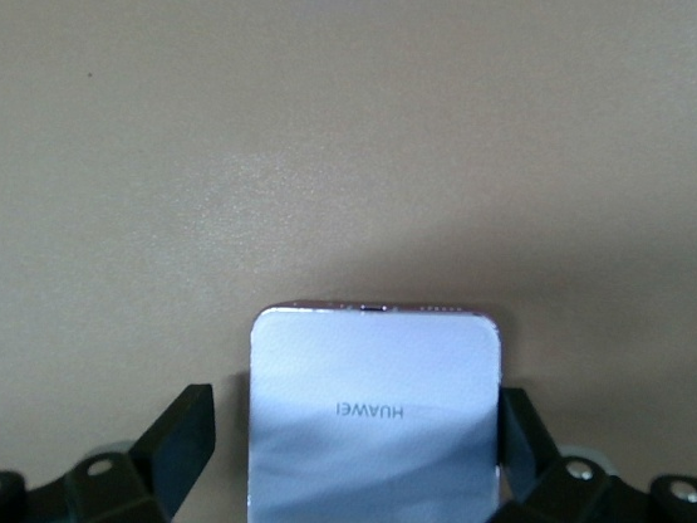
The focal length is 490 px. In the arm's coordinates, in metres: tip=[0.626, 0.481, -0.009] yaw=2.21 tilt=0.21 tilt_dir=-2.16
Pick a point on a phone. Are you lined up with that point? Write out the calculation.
Phone: at (374, 418)
Going straight down, the gripper lands at: (361, 400)
Offset right in the image ≈ 0.007 m
Offset up in the image ≈ 0.001 m
Image right, in the arm's axes = (cos(yaw), sin(yaw)) = (cos(2.21), sin(2.21)) = (-0.597, 0.803)
Image up, in the arm's axes = (-sin(yaw), cos(yaw)) = (-0.803, -0.597)
Move = offset right · image right + offset up · image up = 0.007 · (-0.597, 0.803) + 0.001 · (-0.803, -0.597) = (-0.005, 0.005) m
Goal = tip + move = (0.626, 0.481) + (-0.005, 0.005) = (0.621, 0.486) m
Length of the move = √((-0.005)² + 0.005²) = 0.007 m
Lined up (within 0.02 m)? 0.007 < 0.02, so yes
